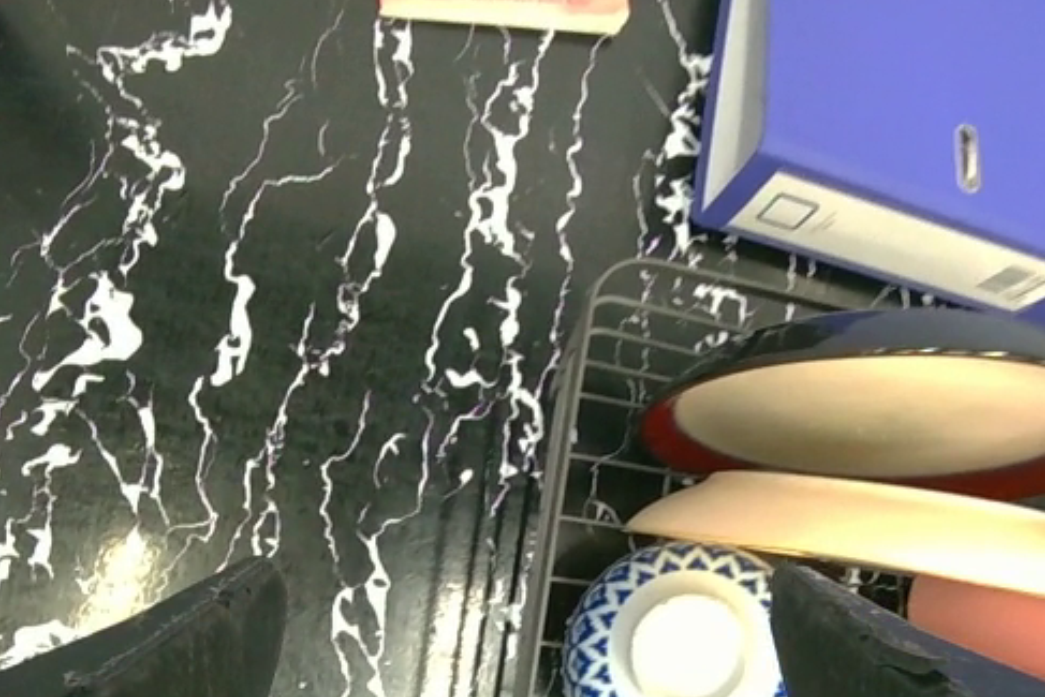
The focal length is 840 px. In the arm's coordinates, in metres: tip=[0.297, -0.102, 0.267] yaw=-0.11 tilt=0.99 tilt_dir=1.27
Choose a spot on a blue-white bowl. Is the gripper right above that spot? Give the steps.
Blue-white bowl: at (674, 691)
Where the gripper would land: (384, 568)
Gap right in the picture ~ 0.103 m
Gap up in the picture ~ -0.046 m
Picture right, in the arm's axes = (cos(yaw), sin(yaw)) = (cos(-0.11), sin(-0.11)) = (0.994, -0.110)
Picture up, in the arm's axes = (-sin(yaw), cos(yaw)) = (0.110, 0.994)
Move = gap right * picture right + gap up * picture up = 0.103 * (0.994, -0.110) + (-0.046) * (0.110, 0.994) = (0.097, -0.057) m
Goal = tip + move = (0.297, -0.102) + (0.097, -0.057) = (0.394, -0.159) m
Length of the move = sqrt(0.097**2 + (-0.057)**2) = 0.113 m
Lined up (within 0.02 m)? 0.113 >= 0.02, so no
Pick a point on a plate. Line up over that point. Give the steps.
Plate: at (955, 402)
Where the gripper would land: (384, 568)
Gap right in the picture ~ 0.195 m
Gap up in the picture ~ 0.065 m
Picture right, in the arm's axes = (cos(yaw), sin(yaw)) = (cos(-0.11), sin(-0.11)) = (0.994, -0.110)
Picture up, in the arm's axes = (-sin(yaw), cos(yaw)) = (0.110, 0.994)
Move = gap right * picture right + gap up * picture up = 0.195 * (0.994, -0.110) + 0.065 * (0.110, 0.994) = (0.201, 0.043) m
Goal = tip + move = (0.297, -0.102) + (0.201, 0.043) = (0.498, -0.059) m
Length of the move = sqrt(0.201**2 + 0.043**2) = 0.206 m
Lined up before moving (within 0.02 m)? 0.206 >= 0.02, so no
